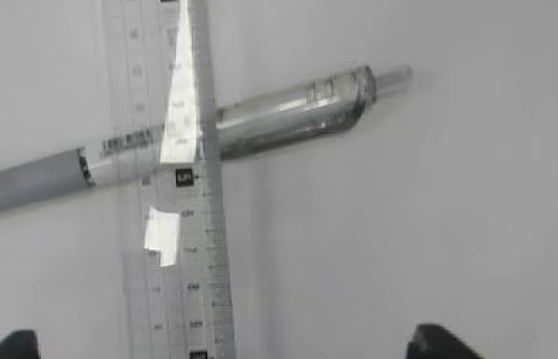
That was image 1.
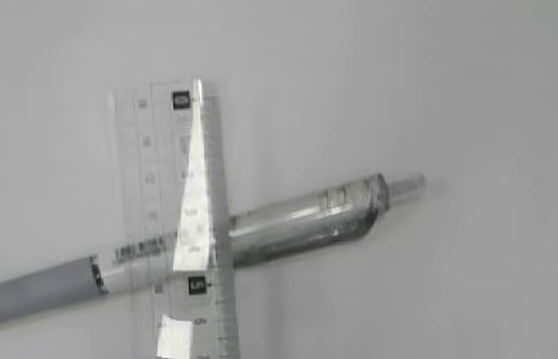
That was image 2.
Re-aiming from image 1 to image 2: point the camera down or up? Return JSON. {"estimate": "up"}
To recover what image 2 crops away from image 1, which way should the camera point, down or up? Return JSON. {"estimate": "down"}
